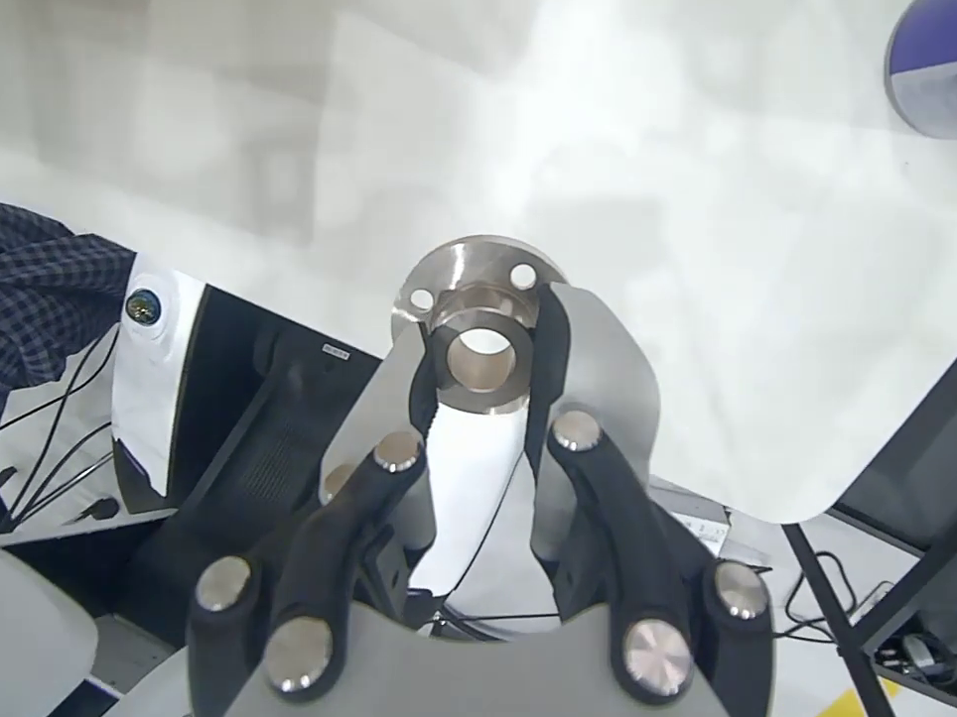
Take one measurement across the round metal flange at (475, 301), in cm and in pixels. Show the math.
True size ≈ 4.8 cm
Edge pixels: (442, 402), (497, 237)
Apparent size = sqrt((497 - 442)^2 + (402 - 237)^2) = 174 px
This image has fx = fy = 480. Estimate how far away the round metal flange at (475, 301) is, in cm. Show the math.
Depth = focal length * true size / apparent size = 480 * 4.8 / 174 = 13.2 cm
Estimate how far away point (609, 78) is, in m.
0.21
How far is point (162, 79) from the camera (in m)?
0.25
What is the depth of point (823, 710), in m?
1.01
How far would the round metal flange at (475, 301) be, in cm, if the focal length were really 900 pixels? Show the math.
Depth = focal length * true size / apparent size = 900 * 4.8 / 174 = 24.8 cm
